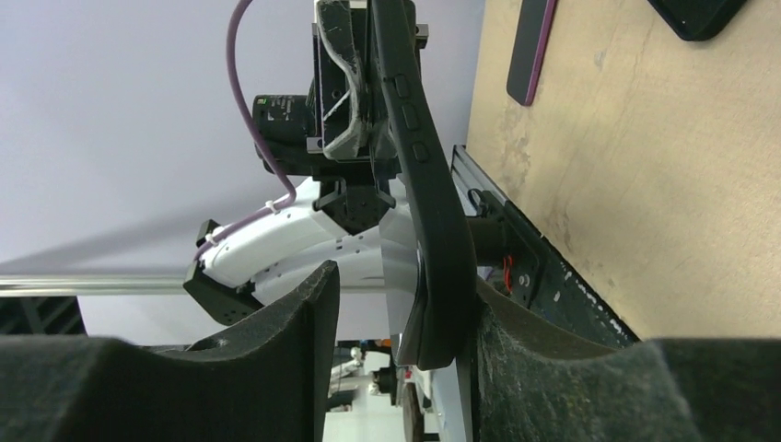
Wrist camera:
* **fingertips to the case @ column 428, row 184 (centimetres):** 5.2
